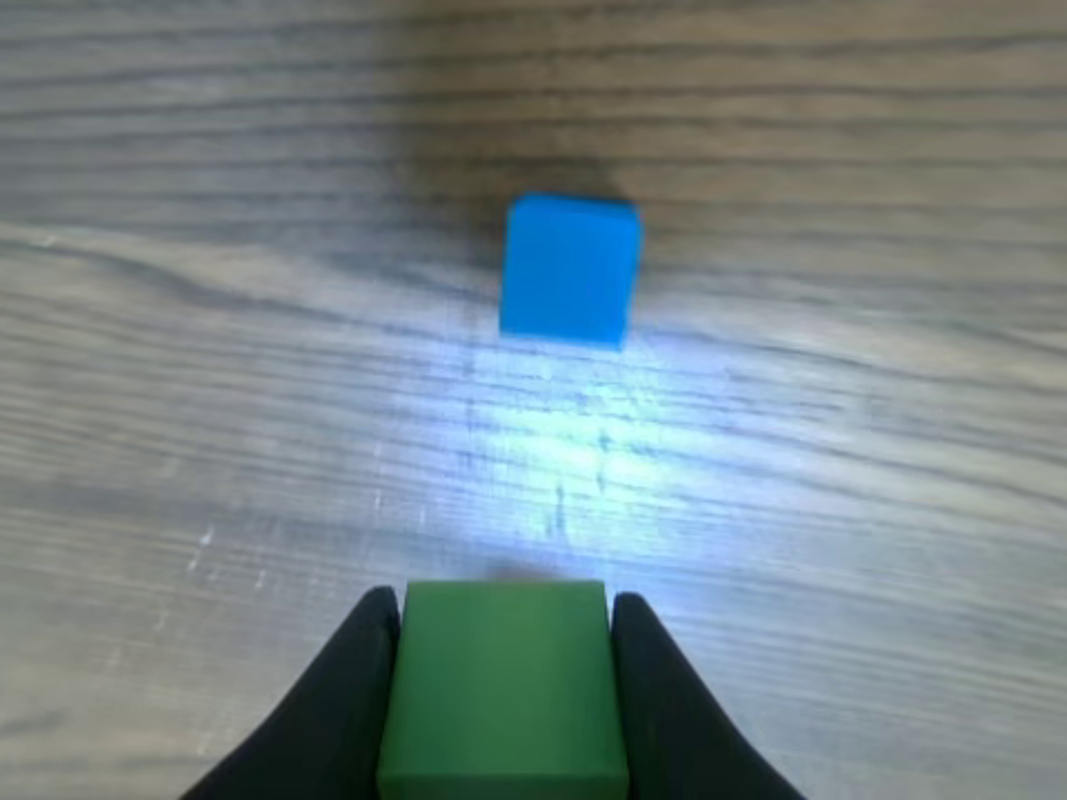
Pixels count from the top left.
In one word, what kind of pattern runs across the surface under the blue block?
Woodgrain
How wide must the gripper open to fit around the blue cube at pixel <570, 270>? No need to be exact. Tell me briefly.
Around 3 centimeters across.
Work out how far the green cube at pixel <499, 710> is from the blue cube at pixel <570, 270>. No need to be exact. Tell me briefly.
It comes to 10 centimeters.
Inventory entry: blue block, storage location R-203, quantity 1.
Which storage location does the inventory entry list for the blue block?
The blue block's storage location is listed as R-203.
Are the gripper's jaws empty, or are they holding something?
They are holding a green block.
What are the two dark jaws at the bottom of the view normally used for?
Gripping and holding objects
